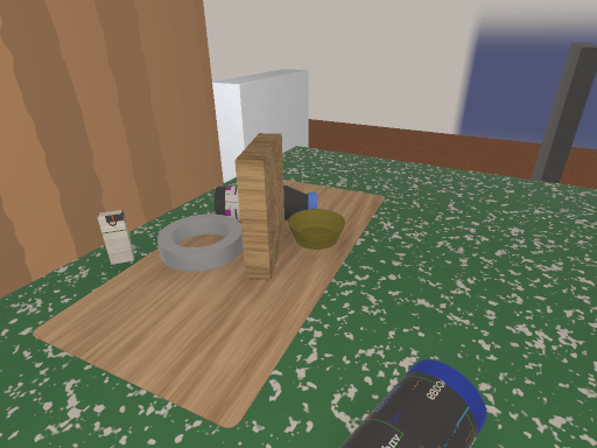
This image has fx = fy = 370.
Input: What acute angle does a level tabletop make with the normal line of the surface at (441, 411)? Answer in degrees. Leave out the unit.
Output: 70
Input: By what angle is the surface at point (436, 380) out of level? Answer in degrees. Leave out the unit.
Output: 6
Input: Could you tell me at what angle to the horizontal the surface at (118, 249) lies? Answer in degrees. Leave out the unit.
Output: 90
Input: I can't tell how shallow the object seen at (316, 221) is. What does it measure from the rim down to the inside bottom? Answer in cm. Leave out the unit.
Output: 2.4
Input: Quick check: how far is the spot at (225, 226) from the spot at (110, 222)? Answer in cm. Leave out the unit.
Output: 14.2
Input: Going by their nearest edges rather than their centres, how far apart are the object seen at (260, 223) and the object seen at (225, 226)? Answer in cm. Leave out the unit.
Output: 2.1
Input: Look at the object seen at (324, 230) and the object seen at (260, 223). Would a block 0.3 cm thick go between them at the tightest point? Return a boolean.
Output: true
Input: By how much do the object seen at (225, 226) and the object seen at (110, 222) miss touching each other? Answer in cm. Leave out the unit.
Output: 3.2
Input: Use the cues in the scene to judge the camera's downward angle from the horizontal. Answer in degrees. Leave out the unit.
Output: 28
